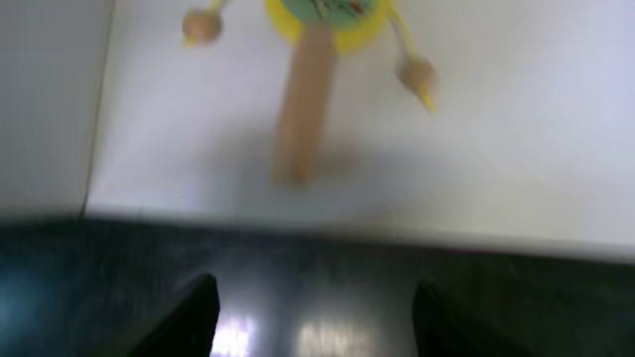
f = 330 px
Report the point-to-point distance between the spot at pixel (388, 327) and the spot at pixel (483, 211).
A: 26.5 centimeters
B: 40.0 centimeters
C: 11.6 centimeters
D: 17.5 centimeters
C

For this image, determine the depth of the spot at pixel (388, 224).
A: 26.2 centimeters
B: 48.6 centimeters
C: 14.1 centimeters
C

Identify the one closer to the camera: the spot at pixel (388, 327) or the spot at pixel (483, 211).
A: the spot at pixel (388, 327)
B: the spot at pixel (483, 211)
B

Looking at this photo, what's the depth of the spot at pixel (365, 234)?
A: 9.8 centimeters
B: 29.0 centimeters
C: 14.1 centimeters
D: 20.2 centimeters
C

Need the closer of the spot at pixel (224, 220) and the spot at pixel (264, 292) to the camera.
A: the spot at pixel (264, 292)
B: the spot at pixel (224, 220)
B

Tell me if the spot at pixel (444, 130) is nearer to the camera than 7 centimeters.
A: No
B: Yes
A

How far apart are the spot at pixel (224, 220) and the spot at pixel (388, 224) in real space, point to point?
A: 4.4 centimeters
B: 7.1 centimeters
C: 11.5 centimeters
B

